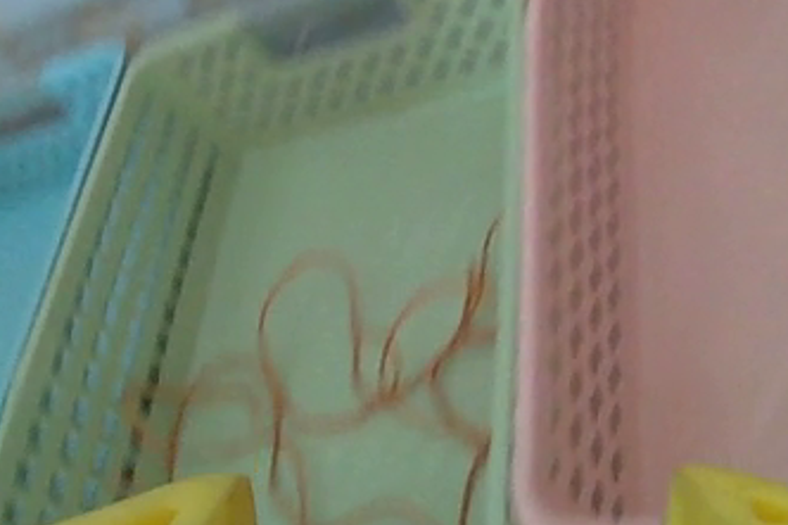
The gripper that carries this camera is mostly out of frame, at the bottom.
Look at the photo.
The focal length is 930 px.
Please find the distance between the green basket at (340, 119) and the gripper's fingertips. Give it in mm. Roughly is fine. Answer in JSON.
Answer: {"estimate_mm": 385}
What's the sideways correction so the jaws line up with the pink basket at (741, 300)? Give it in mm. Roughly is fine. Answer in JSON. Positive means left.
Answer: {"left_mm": -100}
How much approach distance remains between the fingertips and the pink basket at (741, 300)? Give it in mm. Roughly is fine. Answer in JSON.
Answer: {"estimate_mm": 202}
